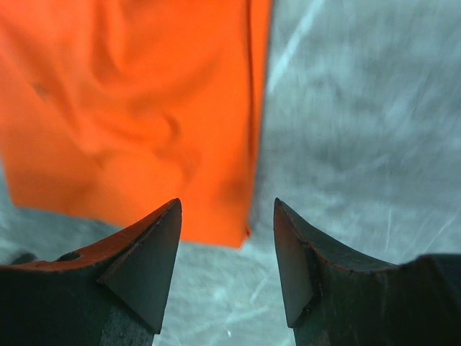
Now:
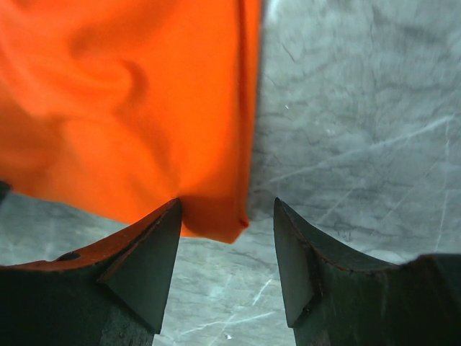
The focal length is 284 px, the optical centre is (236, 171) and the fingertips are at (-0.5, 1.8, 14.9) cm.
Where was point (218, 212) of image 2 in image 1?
[228, 223]
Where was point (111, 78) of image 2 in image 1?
[155, 128]
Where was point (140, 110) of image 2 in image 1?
[175, 150]
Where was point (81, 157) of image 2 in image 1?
[119, 182]
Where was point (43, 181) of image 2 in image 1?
[80, 201]
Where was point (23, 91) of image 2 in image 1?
[81, 134]
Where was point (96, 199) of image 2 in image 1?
[128, 215]
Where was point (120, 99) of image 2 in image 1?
[160, 142]
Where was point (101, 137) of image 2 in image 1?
[140, 166]
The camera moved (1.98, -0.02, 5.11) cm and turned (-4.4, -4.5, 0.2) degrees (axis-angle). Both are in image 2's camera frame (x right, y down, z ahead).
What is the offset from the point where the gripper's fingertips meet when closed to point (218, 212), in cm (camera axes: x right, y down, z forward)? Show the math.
Match in image 1: (228, 223)
Lens distortion: small
Without the rotation = (228, 223) rotated by (4.4, 4.5, -0.2) degrees = (250, 201)
Parallax in x = 250 - 218 = 32 px
Pixels from centre = 250 - 236 = 14 px
Depth = (focal length × move right - pixels from centre × move ahead) / parallax = (284 × 1.98 - 14 × 5.11) / 32 = (562.32 - 71.54) / 32 = 490.78 / 32 = 15.3 cm
Right of the camera = (x - centre x) × depth / focal length = (218 - 236) × 15.3 / 284 = -1.0 cm
Down from the camera = (y - centre y) × depth / focal length = (212 - 171) × 15.3 / 284 = 2.2 cm
From the fingertips = (right, down, depth) - fingertips = (-1.0, 2.2, 15.3) - (-0.5, 1.8, 14.9) = (-0.5, 0.4, 0.4) cm
Would closing now pinch that exact spot? yes
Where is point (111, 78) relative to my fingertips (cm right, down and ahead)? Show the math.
Match in image 1: (155, 128)
Lens distortion: small
Without the rotation = (155, 128) rotated by (4.4, 4.5, -0.2) degrees = (177, 107)
Parallax in x = 177 - 111 = 66 px
Pixels from centre = 177 - 236 = -59 px
Depth = (focal length × move right - pixels from centre × move ahead) / parallax = (284 × 1.98 - (-59) × 5.11) / 66 = (562.32 - (-301.49)) / 66 = 863.81 / 66 = 13.1 cm
Right of the camera = (x - centre x) × depth / focal length = (111 - 236) × 13.1 / 284 = -5.8 cm
Down from the camera = (y - centre y) × depth / focal length = (78 - 171) × 13.1 / 284 = -4.3 cm
From the fingertips = (right, down, depth) - fingertips = (-5.8, -4.3, 13.1) - (-0.5, 1.8, 14.9) = (-5.3, -6.1, -1.8) cm
Would closing now pinch that exact spot? no
